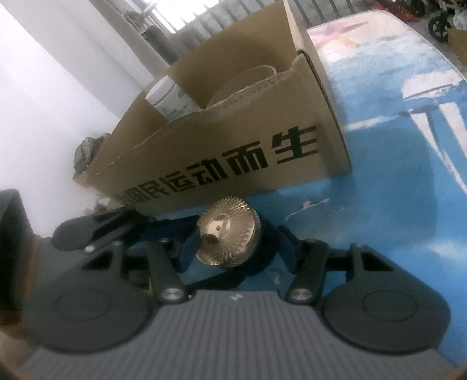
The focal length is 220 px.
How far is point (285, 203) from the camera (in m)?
0.198
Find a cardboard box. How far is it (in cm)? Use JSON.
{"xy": [233, 140], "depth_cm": 15.4}
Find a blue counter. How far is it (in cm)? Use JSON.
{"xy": [394, 205], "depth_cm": 13.6}
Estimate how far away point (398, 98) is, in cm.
17.7
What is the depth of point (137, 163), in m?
0.193
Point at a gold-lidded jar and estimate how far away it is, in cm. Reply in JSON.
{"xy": [231, 234], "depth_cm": 13.0}
